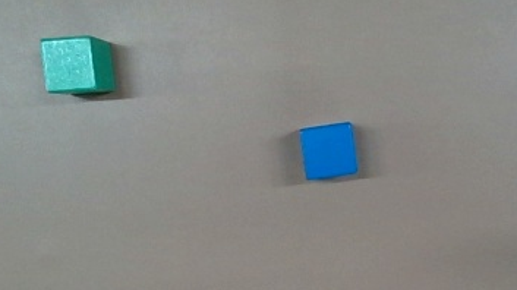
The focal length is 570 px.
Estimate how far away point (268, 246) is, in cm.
60.8
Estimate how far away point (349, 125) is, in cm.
53.6
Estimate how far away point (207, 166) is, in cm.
59.2
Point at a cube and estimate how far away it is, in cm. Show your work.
Pixel: (330, 155)
Edges: (325, 124), (332, 178)
Apparent span = √((332 − 325)² + (178 − 124)²) = 54 px
Real span ≈ 5.1 cm
Depth = focal length × real span / apparent span = 570 × 5.1 / 54 = 53.8 cm
